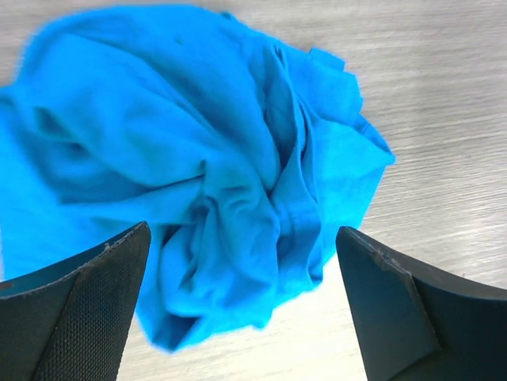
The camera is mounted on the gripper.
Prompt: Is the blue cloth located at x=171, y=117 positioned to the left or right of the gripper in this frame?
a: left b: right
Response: a

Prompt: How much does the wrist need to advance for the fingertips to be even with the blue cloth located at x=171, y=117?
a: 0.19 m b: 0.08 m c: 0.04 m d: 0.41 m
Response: c

